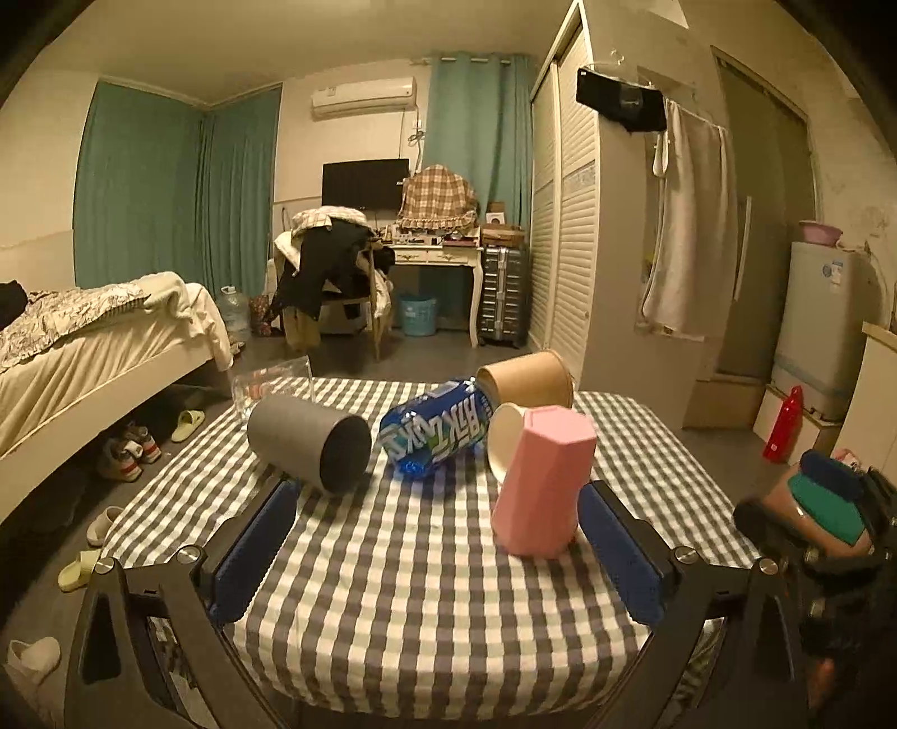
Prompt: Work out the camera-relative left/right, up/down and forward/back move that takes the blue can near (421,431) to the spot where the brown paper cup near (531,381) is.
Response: 11.2 cm right, 4.0 cm up, 8.7 cm forward

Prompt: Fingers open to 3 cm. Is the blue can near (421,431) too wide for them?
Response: Yes

